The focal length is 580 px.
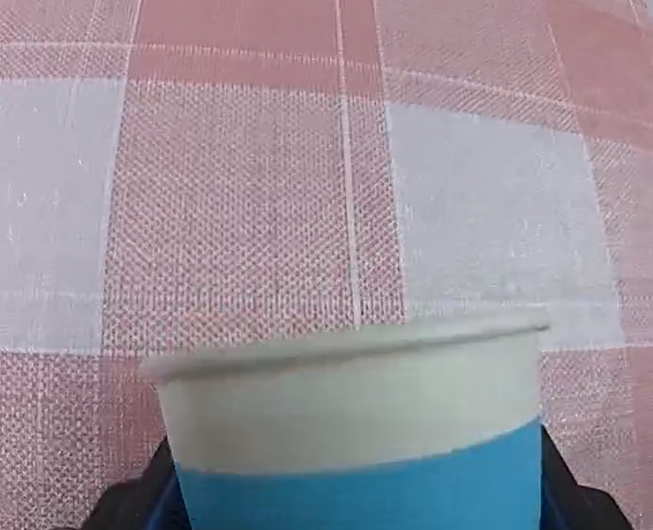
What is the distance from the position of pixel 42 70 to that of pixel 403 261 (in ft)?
0.430

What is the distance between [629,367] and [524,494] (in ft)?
0.392

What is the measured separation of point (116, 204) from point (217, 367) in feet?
0.312

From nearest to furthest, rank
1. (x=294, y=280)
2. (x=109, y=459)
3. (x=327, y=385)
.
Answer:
(x=327, y=385) → (x=109, y=459) → (x=294, y=280)

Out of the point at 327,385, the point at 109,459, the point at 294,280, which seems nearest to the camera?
the point at 327,385

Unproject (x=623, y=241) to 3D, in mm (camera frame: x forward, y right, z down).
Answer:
(195, 110, -9)

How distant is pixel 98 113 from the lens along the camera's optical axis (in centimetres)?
16.5

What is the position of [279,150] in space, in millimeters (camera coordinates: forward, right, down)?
(174, -14, -35)

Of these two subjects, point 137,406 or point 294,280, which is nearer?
point 137,406

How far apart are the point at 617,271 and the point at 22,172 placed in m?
0.200

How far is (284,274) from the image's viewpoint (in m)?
0.162

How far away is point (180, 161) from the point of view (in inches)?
6.51

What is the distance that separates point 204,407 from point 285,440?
0.045 ft

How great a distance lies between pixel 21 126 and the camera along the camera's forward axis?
0.158 meters

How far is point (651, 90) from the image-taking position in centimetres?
22.9

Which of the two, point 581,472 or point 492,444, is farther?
point 581,472

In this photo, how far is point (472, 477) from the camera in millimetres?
78

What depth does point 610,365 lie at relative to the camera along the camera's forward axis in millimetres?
177

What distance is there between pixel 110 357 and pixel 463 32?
17.1 cm

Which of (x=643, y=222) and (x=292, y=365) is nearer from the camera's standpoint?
(x=292, y=365)

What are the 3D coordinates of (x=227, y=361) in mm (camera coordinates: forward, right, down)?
(78, -14, 13)

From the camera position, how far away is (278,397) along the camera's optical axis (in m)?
0.076

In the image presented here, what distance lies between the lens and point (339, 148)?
0.586ft
